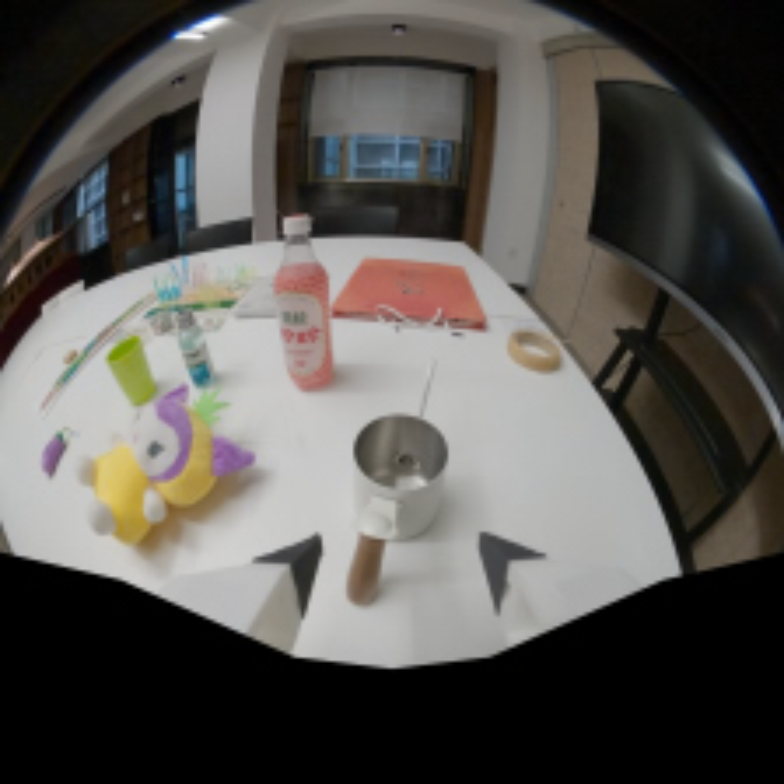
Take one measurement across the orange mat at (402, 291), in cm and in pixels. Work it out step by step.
True size: about 29.9 cm
Endpoints: (345, 287), (478, 297)
Apparent size = sqrt((478 - 345)^2 + (297 - 287)^2) = 133 px
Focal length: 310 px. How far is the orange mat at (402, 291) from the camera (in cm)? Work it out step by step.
Depth = focal length * true size / apparent size = 310 * 29.9 / 133 = 69.7 cm
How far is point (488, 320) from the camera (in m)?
0.591
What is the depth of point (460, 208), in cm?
399.0
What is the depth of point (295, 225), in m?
0.276
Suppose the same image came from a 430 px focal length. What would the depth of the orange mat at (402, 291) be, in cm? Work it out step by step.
Depth = focal length * true size / apparent size = 430 * 29.9 / 133 = 96.7 cm
